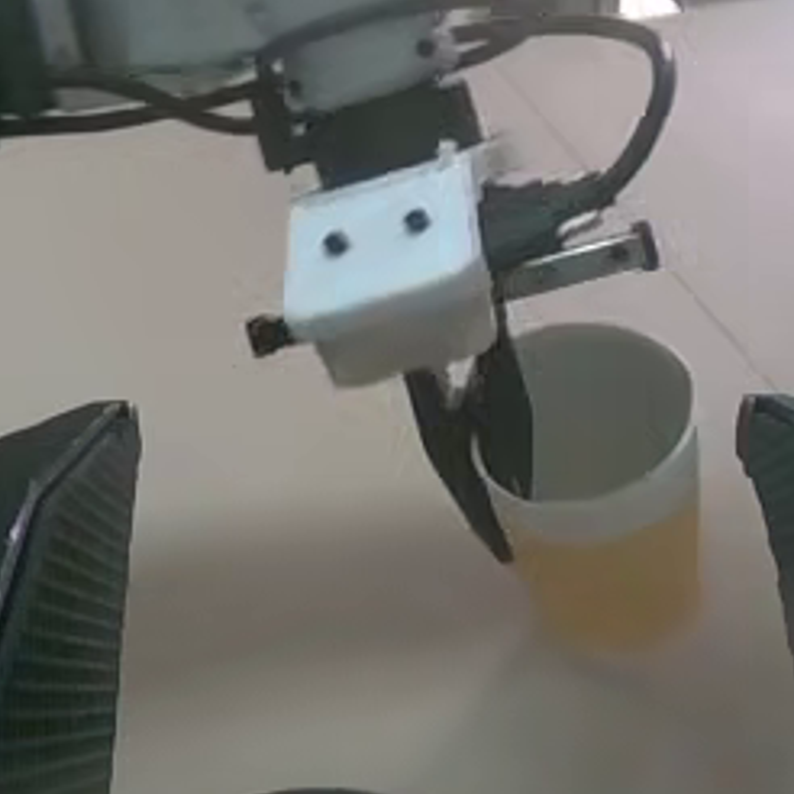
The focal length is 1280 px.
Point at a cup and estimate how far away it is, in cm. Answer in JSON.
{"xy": [605, 530], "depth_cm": 36.0}
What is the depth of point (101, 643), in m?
0.086
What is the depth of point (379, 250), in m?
0.284
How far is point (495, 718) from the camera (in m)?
0.385
